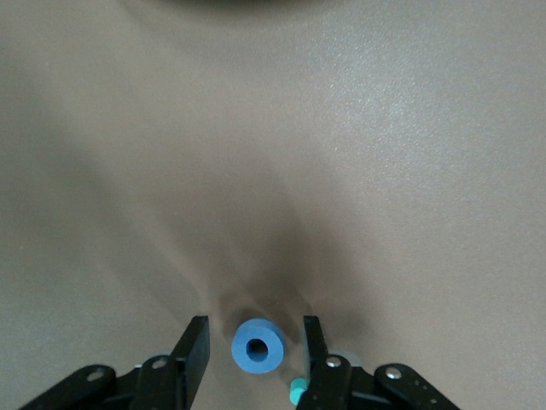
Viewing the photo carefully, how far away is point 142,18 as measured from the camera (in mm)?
147

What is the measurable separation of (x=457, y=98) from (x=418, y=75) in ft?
0.062

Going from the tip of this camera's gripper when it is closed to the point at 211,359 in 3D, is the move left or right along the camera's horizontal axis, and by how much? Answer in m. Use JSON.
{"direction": "left", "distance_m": 0.022}

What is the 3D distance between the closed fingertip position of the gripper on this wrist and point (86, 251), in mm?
94

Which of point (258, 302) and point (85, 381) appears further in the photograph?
point (258, 302)

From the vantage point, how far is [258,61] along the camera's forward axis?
0.471 feet

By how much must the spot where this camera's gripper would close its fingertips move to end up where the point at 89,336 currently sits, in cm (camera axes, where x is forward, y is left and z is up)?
(0.6, 8.7, -0.4)

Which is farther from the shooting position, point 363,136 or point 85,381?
point 363,136

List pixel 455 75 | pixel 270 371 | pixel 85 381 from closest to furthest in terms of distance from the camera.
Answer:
pixel 85 381
pixel 455 75
pixel 270 371

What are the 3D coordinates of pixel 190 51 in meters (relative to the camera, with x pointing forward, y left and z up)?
(0.146, 0.038, 0.070)

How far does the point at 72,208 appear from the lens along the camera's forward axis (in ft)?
0.533

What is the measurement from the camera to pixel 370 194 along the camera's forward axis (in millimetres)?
146

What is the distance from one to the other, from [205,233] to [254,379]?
0.253ft

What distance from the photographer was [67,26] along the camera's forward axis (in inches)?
5.94

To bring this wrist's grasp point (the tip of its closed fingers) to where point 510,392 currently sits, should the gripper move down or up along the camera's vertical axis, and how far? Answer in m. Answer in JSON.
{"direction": "down", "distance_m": 0.022}

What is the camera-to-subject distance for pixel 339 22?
0.453 feet

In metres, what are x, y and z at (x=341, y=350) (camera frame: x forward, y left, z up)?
(0.157, -0.031, -0.067)

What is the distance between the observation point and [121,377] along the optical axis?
0.376 ft

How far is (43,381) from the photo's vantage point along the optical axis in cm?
17.7

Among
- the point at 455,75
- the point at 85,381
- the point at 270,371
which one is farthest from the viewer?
the point at 270,371

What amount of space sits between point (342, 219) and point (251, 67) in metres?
0.078

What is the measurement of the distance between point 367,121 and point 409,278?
72 mm

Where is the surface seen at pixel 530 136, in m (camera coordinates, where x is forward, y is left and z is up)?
(0.136, -0.105, 0.030)

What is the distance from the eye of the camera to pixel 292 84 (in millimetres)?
143

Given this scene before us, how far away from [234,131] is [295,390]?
4.91 inches

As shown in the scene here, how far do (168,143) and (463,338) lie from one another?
0.532ft
